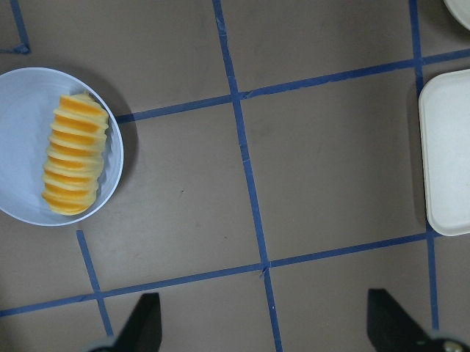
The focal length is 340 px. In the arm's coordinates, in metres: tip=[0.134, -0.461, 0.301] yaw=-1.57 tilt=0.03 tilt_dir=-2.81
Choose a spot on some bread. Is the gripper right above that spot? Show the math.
Bread: at (73, 154)
Spot straight below the gripper: (243, 186)
Offset right in the picture ~ -0.206 m
Offset up in the picture ~ 0.052 m
Picture right, in the arm's axes = (cos(yaw), sin(yaw)) = (cos(-1.57), sin(-1.57)) = (0.001, -1.000)
Picture up, in the arm's axes = (-sin(yaw), cos(yaw)) = (1.000, 0.001)
Move = offset right * picture right + offset up * picture up = -0.206 * (0.001, -1.000) + 0.052 * (1.000, 0.001) = (0.052, 0.206) m
Goal = tip + move = (0.134, -0.461) + (0.052, 0.206) = (0.186, -0.255) m
Distance to move = sqrt(0.052**2 + 0.206**2) = 0.212 m
Lined up (within 0.02 m)? 0.212 >= 0.02, so no
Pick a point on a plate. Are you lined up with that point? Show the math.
Plate: at (23, 147)
Spot straight below the gripper: (243, 186)
Offset right in the picture ~ -0.291 m
Offset up in the picture ~ 0.061 m
Picture right, in the arm's axes = (cos(yaw), sin(yaw)) = (cos(-1.57), sin(-1.57)) = (0.001, -1.000)
Picture up, in the arm's axes = (-sin(yaw), cos(yaw)) = (1.000, 0.001)
Move = offset right * picture right + offset up * picture up = -0.291 * (0.001, -1.000) + 0.061 * (1.000, 0.001) = (0.061, 0.291) m
Goal = tip + move = (0.134, -0.461) + (0.061, 0.291) = (0.195, -0.170) m
Distance to move = sqrt(0.061**2 + 0.291**2) = 0.297 m
Lined up (within 0.02 m)? 0.297 >= 0.02, so no
